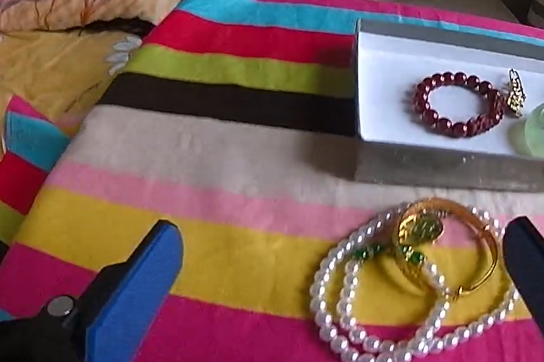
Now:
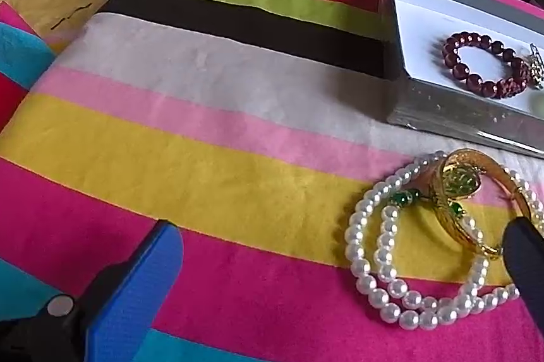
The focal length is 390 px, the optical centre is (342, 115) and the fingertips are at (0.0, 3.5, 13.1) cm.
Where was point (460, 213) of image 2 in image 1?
[422, 260]
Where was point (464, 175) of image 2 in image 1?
[426, 222]
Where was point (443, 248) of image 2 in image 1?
[406, 293]
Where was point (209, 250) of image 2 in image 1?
[195, 310]
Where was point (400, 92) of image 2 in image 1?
[362, 151]
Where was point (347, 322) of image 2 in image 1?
out of view
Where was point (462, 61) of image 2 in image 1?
[431, 106]
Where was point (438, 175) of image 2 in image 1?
[400, 226]
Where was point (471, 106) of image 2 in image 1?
[436, 153]
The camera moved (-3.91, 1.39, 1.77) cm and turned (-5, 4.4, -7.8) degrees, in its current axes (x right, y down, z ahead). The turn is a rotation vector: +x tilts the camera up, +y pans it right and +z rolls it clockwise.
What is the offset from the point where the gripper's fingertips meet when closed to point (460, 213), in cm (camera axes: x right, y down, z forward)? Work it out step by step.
In image 1: (422, 260)
Lens distortion: small
Corrected for the turn = (422, 260) rotated by (5, -4.4, 7.8) degrees = (372, 228)
Parallax in x = 372 - 460 = -88 px
Pixels from centre = 372 - 342 = 30 px
Depth = (focal length · move right - pixels from centre · move ahead) / parallax = (390 · (-3.91) - 30 · 1.77) / (-88) = (-1524.9 - 53.1) / (-88) = -1578 / (-88) = 17.9 cm
Right of the camera ≈ 5.7 cm
Down from the camera ≈ 4.8 cm
From the fingertips = (right, down, depth) - fingertips = (5.7, 4.8, 17.9) - (0.0, 3.5, 13.1) = (5.7, 1.3, 4.8) cm
If I closed now, would that point be between the fingertips? no
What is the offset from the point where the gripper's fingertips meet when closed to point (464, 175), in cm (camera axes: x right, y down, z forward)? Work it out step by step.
In image 1: (426, 222)
Lens distortion: small
Corrected for the turn = (426, 222) rotated by (5, -4.4, 7.8) degrees = (381, 193)
Parallax in x = 381 - 464 = -83 px
Pixels from centre = 381 - 342 = 39 px
Depth = (focal length · move right - pixels from centre · move ahead) / parallax = (390 · (-3.91) - 39 · 1.77) / (-83) = (-1524.9 - 69.03) / (-83) = -1593.93 / (-83) = 19.2 cm
Right of the camera ≈ 6.3 cm
Down from the camera ≈ 3.1 cm
From the fingertips = (right, down, depth) - fingertips = (6.3, 3.1, 19.2) - (0.0, 3.5, 13.1) = (6.3, -0.4, 6.1) cm
If I closed now, would that point be between the fingertips? no
